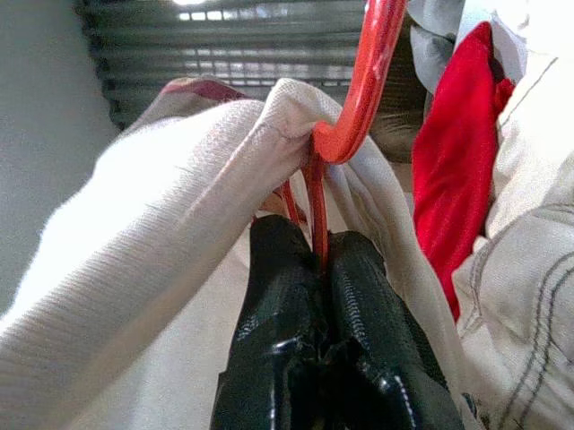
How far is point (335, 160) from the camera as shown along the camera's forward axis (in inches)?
2.65

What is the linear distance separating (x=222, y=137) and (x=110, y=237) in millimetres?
28

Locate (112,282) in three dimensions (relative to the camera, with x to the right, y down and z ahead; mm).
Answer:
(-30, 12, 60)

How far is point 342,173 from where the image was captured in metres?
0.09

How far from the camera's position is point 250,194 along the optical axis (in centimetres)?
7.6

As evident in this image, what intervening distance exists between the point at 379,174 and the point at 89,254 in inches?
2.72

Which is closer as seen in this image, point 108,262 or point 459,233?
point 108,262

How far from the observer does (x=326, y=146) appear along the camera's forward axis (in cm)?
7.2

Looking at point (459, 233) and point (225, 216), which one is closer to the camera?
point (225, 216)

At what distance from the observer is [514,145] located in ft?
0.90

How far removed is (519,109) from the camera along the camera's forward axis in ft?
0.90

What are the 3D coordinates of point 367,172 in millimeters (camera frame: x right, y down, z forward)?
(20, -11, 93)

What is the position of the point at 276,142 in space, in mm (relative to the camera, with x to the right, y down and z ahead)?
(-3, -15, 78)

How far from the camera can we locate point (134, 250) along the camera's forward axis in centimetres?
6.1

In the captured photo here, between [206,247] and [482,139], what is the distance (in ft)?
1.07

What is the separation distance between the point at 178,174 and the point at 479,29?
1.413ft

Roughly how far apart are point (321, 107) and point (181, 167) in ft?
0.12

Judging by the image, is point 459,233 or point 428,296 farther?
point 459,233

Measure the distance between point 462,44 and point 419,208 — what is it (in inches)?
7.57

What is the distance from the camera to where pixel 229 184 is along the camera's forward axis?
0.07 metres

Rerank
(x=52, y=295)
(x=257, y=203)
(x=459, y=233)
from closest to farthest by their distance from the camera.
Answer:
1. (x=52, y=295)
2. (x=257, y=203)
3. (x=459, y=233)

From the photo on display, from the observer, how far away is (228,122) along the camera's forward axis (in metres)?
0.07

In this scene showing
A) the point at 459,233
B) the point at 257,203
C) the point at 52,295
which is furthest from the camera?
the point at 459,233
